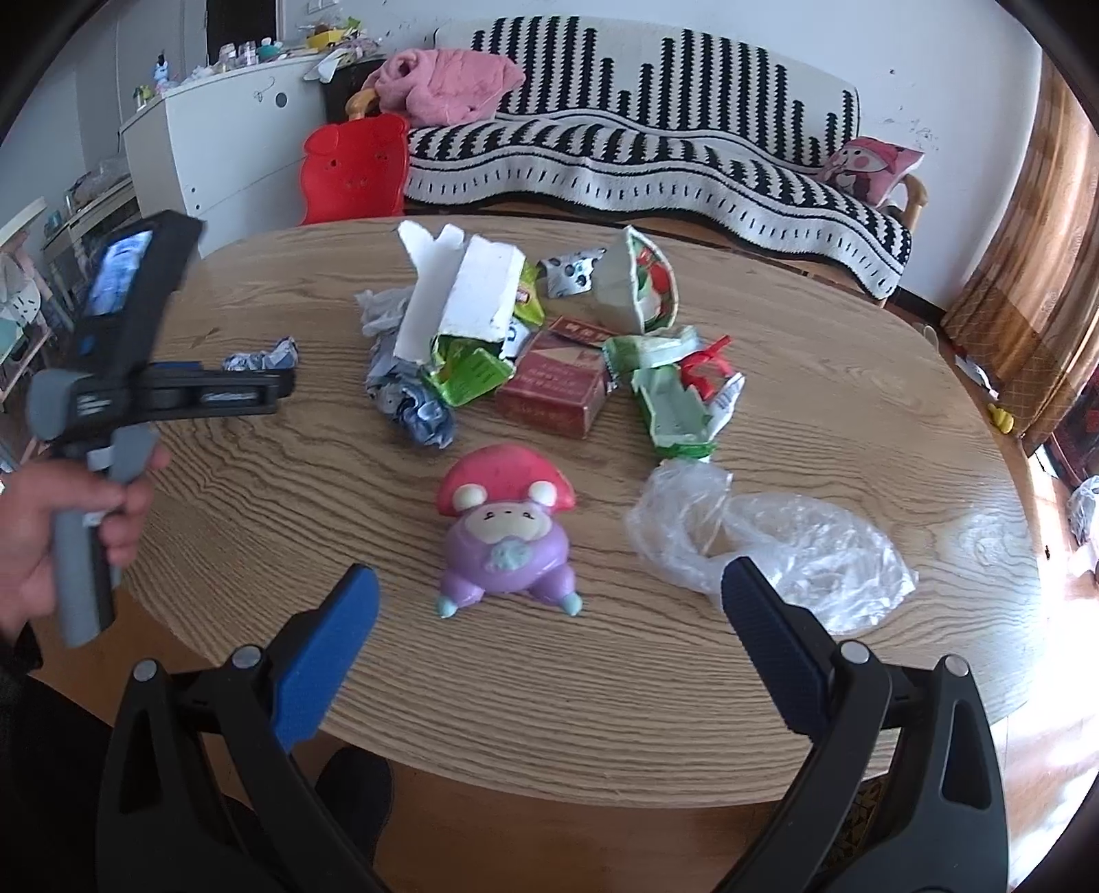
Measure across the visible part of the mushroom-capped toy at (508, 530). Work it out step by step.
True size ≈ 6.6 cm
Edges: (507, 443), (509, 591)
Size in pixels = √((509 - 507)² + (591 - 443)²) = 148 px
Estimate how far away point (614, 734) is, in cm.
14.9
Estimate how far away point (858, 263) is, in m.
0.80
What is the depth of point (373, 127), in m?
0.80
